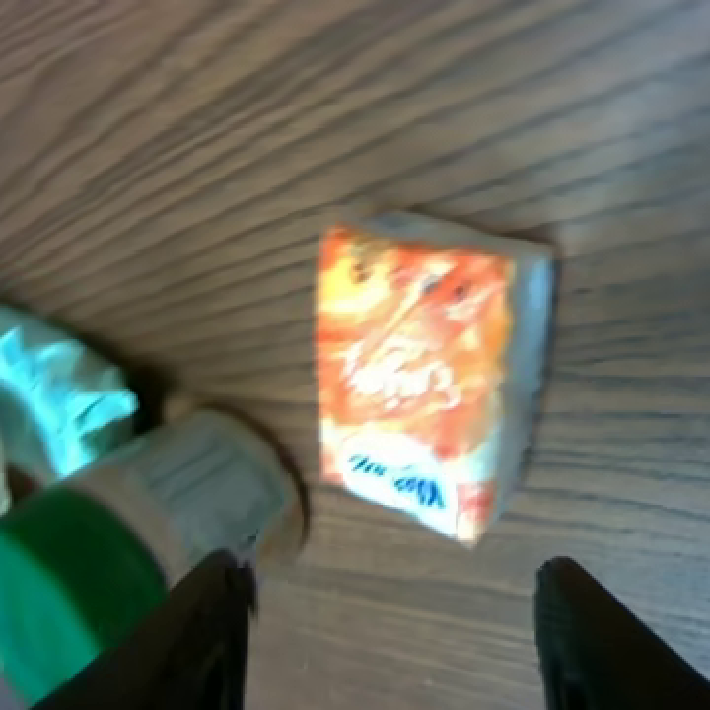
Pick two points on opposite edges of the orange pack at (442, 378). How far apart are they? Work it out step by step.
Actual size ≈ 5.5 cm
Opposite edges: (318, 360), (535, 393)
Size in the image = √((535 - 318)² + (393 - 360)²) = 219 px
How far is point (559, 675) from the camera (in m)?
0.084
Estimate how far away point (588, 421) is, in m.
0.166
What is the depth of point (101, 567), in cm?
16.4
